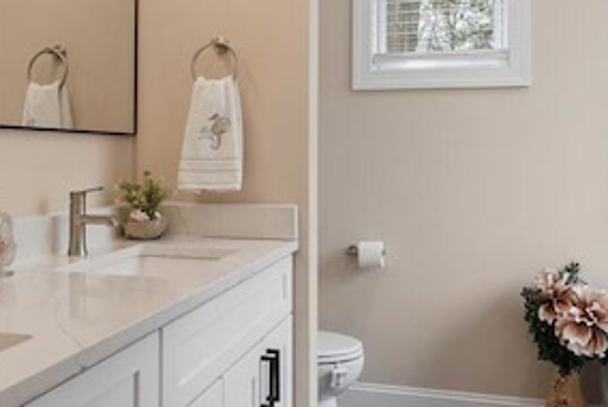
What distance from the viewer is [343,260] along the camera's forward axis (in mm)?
2902

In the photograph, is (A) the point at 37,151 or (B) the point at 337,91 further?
(B) the point at 337,91

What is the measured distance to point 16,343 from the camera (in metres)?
0.89

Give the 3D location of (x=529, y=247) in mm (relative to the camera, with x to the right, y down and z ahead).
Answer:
(918, 167, 2705)

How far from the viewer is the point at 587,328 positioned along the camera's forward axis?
2.43 m

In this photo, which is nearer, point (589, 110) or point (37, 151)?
point (37, 151)

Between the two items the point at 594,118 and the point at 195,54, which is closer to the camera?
the point at 195,54

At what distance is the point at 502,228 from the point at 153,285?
184 centimetres

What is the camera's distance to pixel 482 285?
9.07ft

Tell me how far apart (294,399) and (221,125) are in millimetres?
854

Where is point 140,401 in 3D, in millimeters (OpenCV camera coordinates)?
(-258, 305, 1040)

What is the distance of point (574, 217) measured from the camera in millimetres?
2659

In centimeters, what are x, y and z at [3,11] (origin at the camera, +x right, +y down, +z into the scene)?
(-70, -45, 144)

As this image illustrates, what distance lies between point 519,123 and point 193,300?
74.8 inches

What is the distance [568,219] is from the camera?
8.74 feet

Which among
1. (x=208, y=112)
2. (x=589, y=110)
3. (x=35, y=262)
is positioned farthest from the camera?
(x=589, y=110)

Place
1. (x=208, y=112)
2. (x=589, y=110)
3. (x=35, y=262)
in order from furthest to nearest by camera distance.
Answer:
(x=589, y=110)
(x=208, y=112)
(x=35, y=262)

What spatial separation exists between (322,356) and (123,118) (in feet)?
3.41

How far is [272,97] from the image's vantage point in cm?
193

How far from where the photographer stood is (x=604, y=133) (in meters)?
2.60

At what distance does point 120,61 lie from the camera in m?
1.92

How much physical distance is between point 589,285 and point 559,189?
393mm

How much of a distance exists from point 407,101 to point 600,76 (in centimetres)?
76
